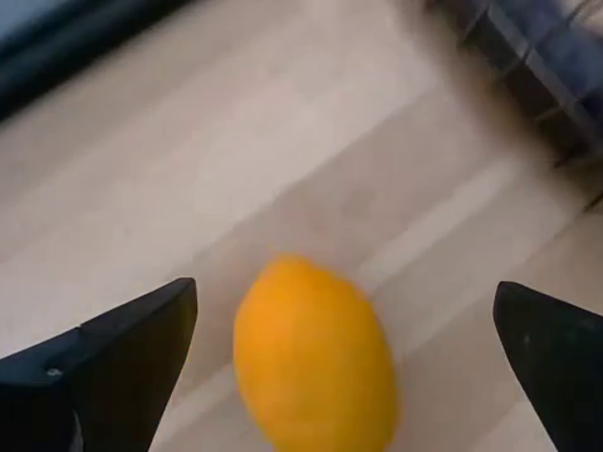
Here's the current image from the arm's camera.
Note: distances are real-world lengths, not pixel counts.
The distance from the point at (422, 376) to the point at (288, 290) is 82 mm.
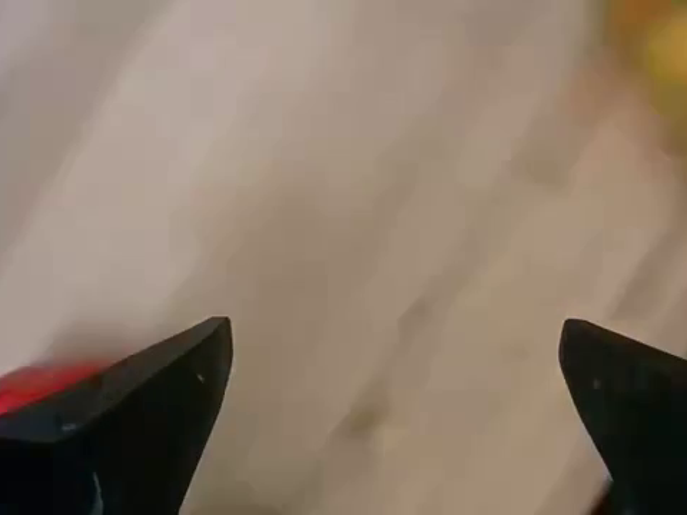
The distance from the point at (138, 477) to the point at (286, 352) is 242 mm.
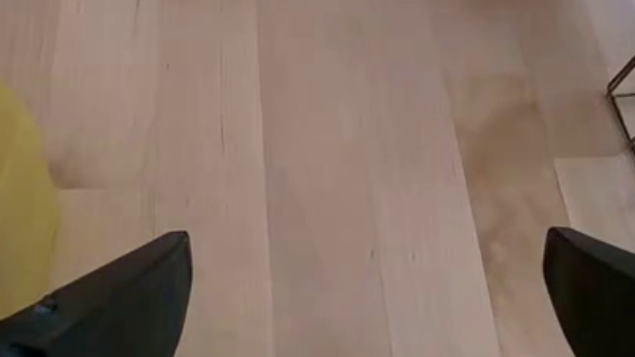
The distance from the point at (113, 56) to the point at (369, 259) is 155 mm.
